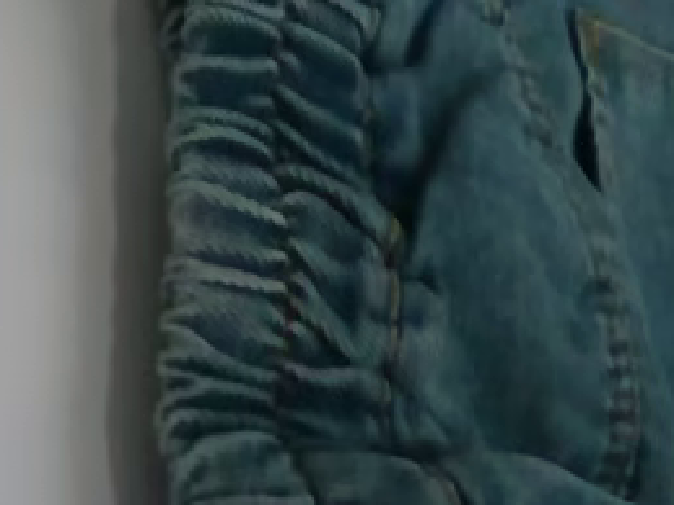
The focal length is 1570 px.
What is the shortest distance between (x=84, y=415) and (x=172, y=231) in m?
0.037

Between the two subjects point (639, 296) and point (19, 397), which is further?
point (639, 296)

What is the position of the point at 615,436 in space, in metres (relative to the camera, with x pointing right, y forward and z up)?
(0.051, 0.298, -0.034)

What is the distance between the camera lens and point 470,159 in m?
0.291

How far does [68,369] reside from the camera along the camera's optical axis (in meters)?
0.227

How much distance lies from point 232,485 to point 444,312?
0.061 meters

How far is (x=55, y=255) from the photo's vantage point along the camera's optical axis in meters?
0.232

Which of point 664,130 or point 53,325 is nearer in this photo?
point 53,325

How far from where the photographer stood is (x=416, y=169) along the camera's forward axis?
28.5 centimetres

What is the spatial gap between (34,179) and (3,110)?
0.011 m

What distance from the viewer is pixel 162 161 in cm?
25.9

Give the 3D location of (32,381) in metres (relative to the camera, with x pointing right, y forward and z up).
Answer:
(-0.043, 0.220, -0.018)

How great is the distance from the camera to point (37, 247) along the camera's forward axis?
9.05 inches

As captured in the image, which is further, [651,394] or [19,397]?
[651,394]

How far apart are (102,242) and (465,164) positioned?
7.7cm

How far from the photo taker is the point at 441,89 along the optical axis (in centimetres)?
29.9

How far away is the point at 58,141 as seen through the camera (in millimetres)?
241
